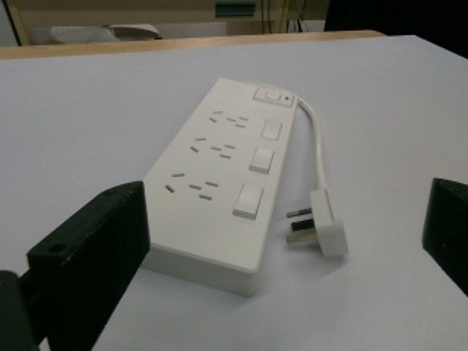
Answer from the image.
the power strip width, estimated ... 3.3 in
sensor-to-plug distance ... 7.4 in
